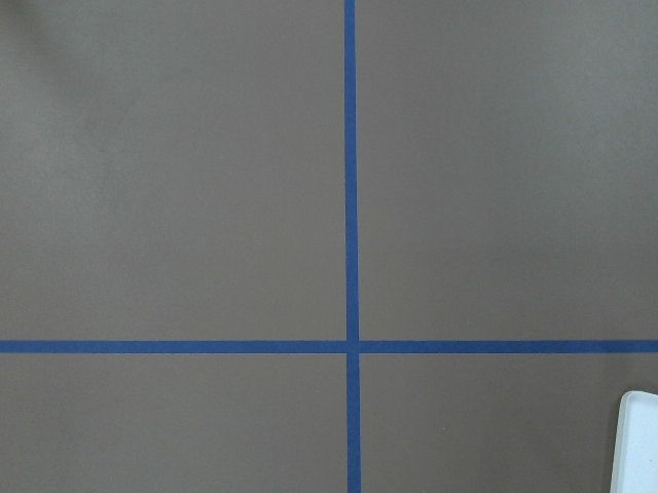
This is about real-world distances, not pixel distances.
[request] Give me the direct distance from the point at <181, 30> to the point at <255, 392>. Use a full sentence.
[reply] The segment joining the point at <181, 30> and the point at <255, 392> has a length of 33.2 cm.
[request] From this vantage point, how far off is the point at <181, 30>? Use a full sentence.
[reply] The distance from the camera to the point at <181, 30> comes out to 44.3 cm.
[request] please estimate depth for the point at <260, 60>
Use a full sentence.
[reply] Seen from the camera, the point at <260, 60> lies at a depth of 43.4 cm.
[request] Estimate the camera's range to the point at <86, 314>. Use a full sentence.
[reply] The estimated depth of the point at <86, 314> from the camera is 38.8 cm.
